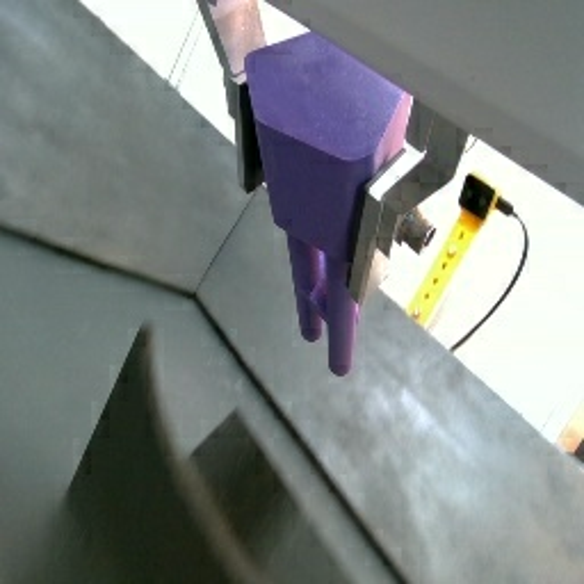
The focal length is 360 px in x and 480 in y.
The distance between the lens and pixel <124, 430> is 16 centimetres.
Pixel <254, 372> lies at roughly 40 centimetres from the camera.
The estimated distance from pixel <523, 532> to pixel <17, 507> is 38 centimetres.
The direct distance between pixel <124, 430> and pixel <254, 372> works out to 25 centimetres.
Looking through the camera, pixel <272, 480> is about 23 centimetres away.
